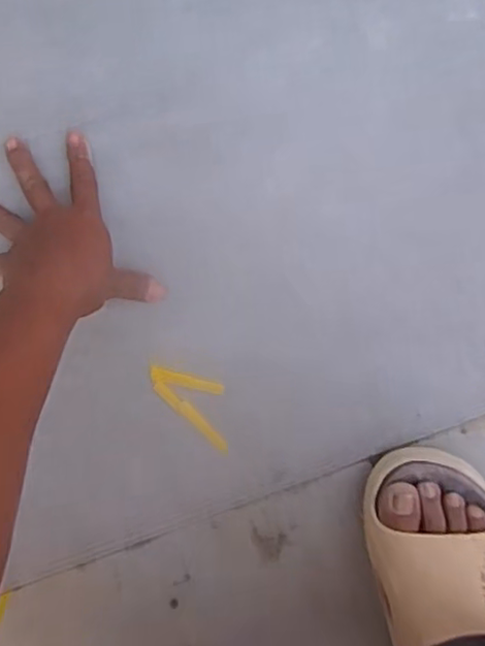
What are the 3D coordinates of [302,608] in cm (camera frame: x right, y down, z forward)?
(4.8, 22.8, 58.4)

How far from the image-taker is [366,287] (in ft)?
1.695

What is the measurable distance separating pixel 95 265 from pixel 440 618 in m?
0.350

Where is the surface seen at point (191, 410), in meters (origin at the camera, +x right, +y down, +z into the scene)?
(-0.044, 0.065, 0.544)

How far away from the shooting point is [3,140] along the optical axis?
490mm

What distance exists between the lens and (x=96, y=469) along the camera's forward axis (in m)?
0.550

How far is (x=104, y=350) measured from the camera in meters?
0.522

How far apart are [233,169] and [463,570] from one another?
1.130 ft

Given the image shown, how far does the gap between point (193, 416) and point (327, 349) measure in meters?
0.126

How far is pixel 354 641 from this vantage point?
0.587 m

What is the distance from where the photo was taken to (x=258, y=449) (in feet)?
1.808

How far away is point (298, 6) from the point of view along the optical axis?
0.466 m

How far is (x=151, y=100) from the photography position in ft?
1.608

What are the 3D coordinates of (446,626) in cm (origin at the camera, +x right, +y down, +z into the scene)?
(14.2, 20.4, 49.7)

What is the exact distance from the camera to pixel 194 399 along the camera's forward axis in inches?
21.29
